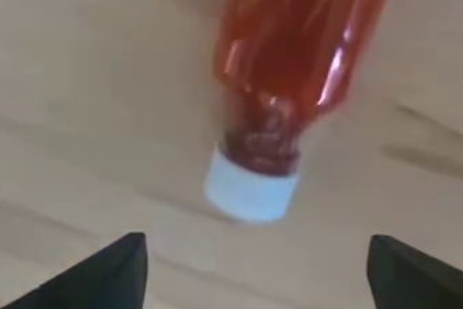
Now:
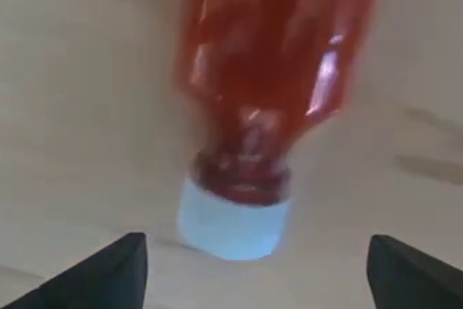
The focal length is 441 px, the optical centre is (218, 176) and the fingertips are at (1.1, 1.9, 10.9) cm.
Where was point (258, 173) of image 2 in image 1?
[274, 150]
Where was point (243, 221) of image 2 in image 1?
[259, 188]
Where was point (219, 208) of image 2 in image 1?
[241, 177]
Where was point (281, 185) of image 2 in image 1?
[292, 162]
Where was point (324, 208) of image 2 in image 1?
[326, 184]
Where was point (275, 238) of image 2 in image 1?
[285, 205]
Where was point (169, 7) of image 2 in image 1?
[213, 8]
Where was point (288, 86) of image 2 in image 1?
[303, 78]
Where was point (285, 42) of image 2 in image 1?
[304, 40]
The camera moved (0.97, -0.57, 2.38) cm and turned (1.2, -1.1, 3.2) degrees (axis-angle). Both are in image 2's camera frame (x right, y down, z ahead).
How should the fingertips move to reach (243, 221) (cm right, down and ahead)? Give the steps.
In image 1: (259, 188)
Lens distortion: small
With the camera's turn undone = (259, 188) rotated by (-1.2, 1.1, -3.2) degrees = (268, 195)
Disparity in y = 195 - 221 = -26 px
Pixels from centre = 195 - 176 = 19 px
Depth = (focal length * move down - pixels from centre * move ahead) / disparity = (441 * (-0.57) - 19 * 2.38) / (-26) = (-251.37 - 45.22) / (-26) = -296.59 / (-26) = 11.4 cm
Right of the camera = (x - centre x) * depth / focal length = (243 - 218) * 11.4 / 441 = 0.6 cm
Down from the camera = (y - centre y) * depth / focal length = (221 - 176) * 11.4 / 441 = 1.2 cm
From the fingertips = (right, down, depth) - fingertips = (0.6, 1.2, 11.4) - (1.1, 1.9, 10.9) = (-0.5, -0.7, 0.5) cm
If I closed now, would that point be between the fingertips? maybe
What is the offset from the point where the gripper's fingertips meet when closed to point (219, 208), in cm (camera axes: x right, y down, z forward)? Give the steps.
In image 1: (241, 177)
Lens distortion: small
With the camera's turn undone = (241, 177) rotated by (-1.2, 1.1, -3.2) degrees = (250, 185)
Disparity in x = 250 - 219 = 31 px
Pixels from centre = 250 - 218 = 32 px
Depth = (focal length * move right - pixels from centre * move ahead) / disparity = (441 * 0.97 - 32 * 2.38) / 31 = (427.77 - 76.16) / 31 = 351.61 / 31 = 11.3 cm
Right of the camera = (x - centre x) * depth / focal length = (219 - 218) * 11.3 / 441 = 0.0 cm
Down from the camera = (y - centre y) * depth / focal length = (208 - 176) * 11.3 / 441 = 0.8 cm
From the fingertips = (right, down, depth) - fingertips = (0.0, 0.8, 11.3) - (1.1, 1.9, 10.9) = (-1.1, -1.1, 0.4) cm
If I closed now, would that point be between the fingertips? maybe
